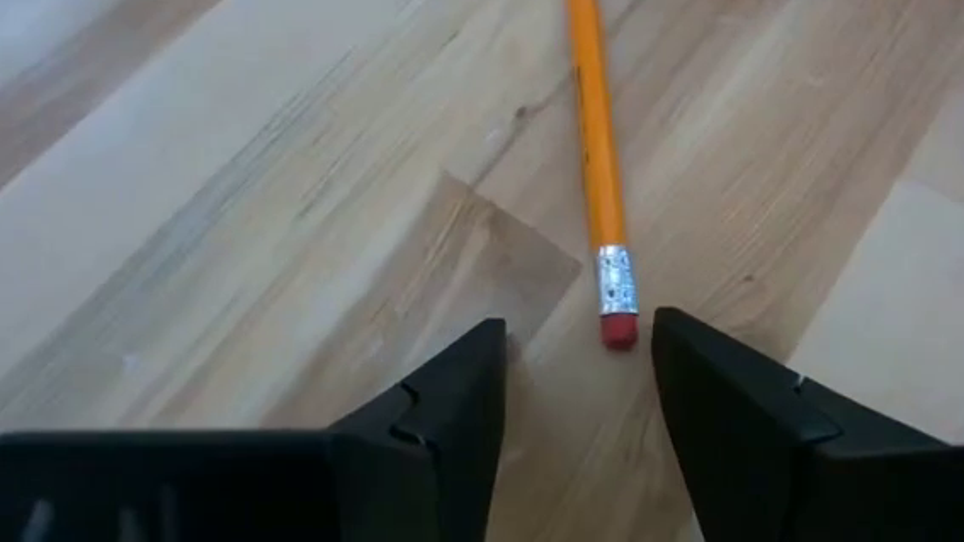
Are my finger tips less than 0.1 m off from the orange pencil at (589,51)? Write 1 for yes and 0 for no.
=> 1
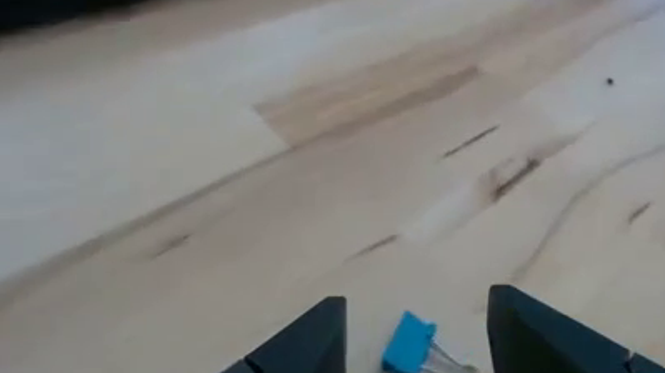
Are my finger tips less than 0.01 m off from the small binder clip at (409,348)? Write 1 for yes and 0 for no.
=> 0
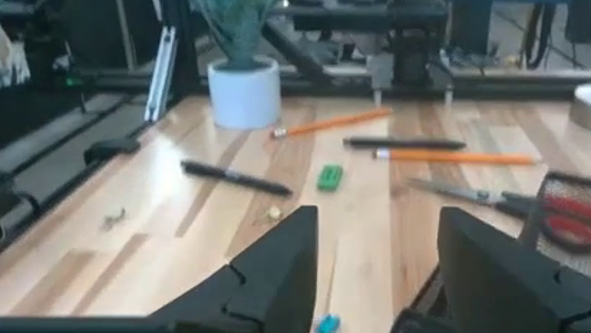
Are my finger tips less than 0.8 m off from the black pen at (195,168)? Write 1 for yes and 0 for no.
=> 1
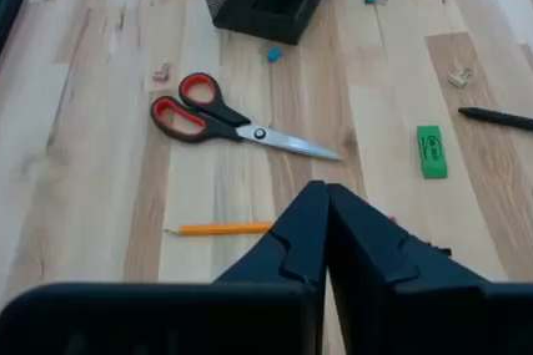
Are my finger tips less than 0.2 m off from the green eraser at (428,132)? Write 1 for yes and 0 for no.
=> 0
